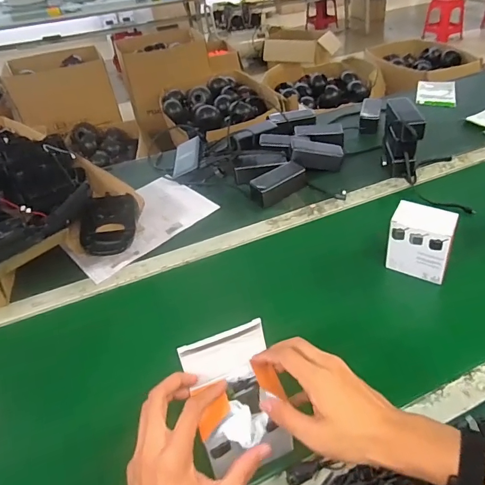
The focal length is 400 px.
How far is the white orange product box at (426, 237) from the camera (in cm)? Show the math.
Edge pixels: (428, 205), (410, 276)
True span ~ 12.8 cm
Span in the image = sqrt((428 - 410)**2 + (276 - 205)**2) = 73 px
Depth = focal length * true span / span in the image = 400 * 12.8 / 73 = 70.1 cm
